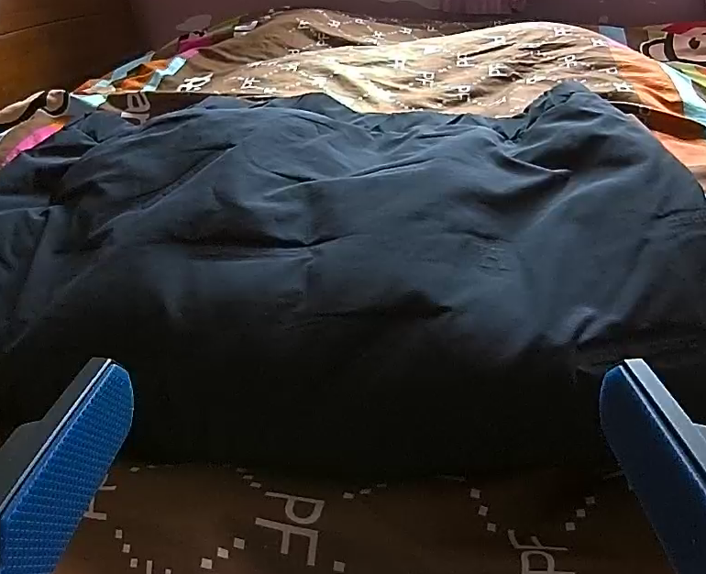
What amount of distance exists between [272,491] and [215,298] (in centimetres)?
8.9

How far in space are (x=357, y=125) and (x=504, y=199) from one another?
0.509ft

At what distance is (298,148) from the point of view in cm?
33.9

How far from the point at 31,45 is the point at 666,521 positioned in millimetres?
1533

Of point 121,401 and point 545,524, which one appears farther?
point 545,524

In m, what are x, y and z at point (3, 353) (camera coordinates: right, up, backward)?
(-0.187, -0.042, -0.265)

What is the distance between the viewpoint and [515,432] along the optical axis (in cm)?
19.8

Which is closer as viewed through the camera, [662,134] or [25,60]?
[662,134]

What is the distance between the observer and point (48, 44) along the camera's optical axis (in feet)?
4.059

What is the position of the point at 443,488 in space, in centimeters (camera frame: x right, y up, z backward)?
(3.6, -8.3, -22.1)

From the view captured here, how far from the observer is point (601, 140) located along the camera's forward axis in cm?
28.8

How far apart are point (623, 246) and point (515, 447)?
95mm

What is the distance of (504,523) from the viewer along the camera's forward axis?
0.668 feet

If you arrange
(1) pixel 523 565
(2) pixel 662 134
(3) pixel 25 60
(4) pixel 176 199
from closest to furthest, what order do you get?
(1) pixel 523 565 → (4) pixel 176 199 → (2) pixel 662 134 → (3) pixel 25 60

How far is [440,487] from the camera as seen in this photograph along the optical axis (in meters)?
0.221

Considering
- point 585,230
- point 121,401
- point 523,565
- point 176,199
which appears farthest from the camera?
point 176,199

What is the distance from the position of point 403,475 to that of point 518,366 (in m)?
0.064

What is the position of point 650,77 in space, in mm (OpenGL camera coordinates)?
(373, 249, -604)

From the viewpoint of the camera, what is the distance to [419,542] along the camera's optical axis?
19.7 cm

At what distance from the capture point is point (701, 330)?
18.8cm

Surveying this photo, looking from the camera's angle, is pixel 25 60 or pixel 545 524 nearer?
pixel 545 524

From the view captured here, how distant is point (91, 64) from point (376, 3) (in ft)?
2.773

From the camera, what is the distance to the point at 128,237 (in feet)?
0.984
